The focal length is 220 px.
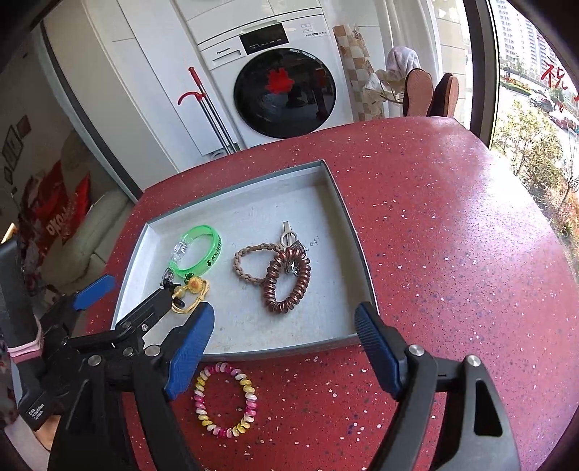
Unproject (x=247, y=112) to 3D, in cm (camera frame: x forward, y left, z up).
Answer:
(95.6, 17.8, 67.3)

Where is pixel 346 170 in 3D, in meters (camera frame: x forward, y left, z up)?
(0.289, -0.087, 0.108)

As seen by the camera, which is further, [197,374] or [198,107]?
[198,107]

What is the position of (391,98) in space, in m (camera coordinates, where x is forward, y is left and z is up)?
(0.635, -0.414, 0.571)

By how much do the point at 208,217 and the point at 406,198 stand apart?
0.266m

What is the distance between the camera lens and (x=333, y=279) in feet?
0.644

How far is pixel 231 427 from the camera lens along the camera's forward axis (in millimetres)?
142

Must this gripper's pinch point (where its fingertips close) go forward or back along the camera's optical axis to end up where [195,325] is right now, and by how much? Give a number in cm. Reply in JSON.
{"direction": "back", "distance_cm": 4.0}

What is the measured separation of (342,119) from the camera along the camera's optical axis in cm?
100.7

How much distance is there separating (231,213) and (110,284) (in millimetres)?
183

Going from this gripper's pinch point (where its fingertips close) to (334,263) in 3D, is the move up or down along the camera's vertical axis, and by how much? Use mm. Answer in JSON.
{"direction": "up", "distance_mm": 21}

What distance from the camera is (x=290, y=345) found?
0.570 feet

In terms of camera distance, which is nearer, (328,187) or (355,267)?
(355,267)

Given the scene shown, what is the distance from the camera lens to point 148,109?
0.693 m

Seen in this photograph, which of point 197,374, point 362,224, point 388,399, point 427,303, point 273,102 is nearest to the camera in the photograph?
point 388,399

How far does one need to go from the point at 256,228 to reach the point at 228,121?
3.223ft

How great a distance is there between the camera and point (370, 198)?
246mm

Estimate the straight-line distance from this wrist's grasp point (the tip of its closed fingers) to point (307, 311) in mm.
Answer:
64

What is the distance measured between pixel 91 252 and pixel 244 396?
1.013 m

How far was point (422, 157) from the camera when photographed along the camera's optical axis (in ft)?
0.859

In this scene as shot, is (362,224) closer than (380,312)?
No

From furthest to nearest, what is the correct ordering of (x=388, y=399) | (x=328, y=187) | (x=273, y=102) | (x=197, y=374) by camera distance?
(x=273, y=102) > (x=328, y=187) > (x=197, y=374) > (x=388, y=399)

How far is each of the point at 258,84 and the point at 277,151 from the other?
749mm

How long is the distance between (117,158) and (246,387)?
111.6cm

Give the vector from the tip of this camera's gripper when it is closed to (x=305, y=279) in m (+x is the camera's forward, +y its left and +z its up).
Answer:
(0.065, -0.019, 0.008)

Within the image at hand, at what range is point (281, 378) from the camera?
161mm

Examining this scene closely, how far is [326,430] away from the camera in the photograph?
0.407ft
